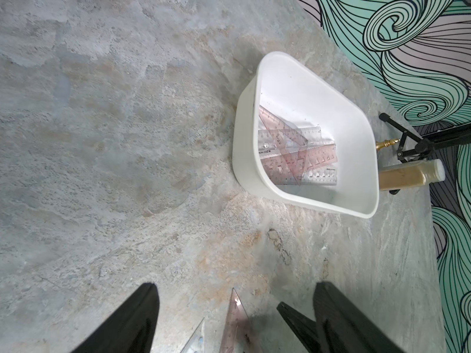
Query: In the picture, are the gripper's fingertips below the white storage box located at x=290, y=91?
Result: Yes.
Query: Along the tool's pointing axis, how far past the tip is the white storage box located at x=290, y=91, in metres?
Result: ~0.242 metres.
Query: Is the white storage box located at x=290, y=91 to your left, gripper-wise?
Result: No.
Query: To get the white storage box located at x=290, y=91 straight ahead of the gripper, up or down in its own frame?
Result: Up.
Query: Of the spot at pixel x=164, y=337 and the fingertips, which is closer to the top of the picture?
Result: The fingertips.
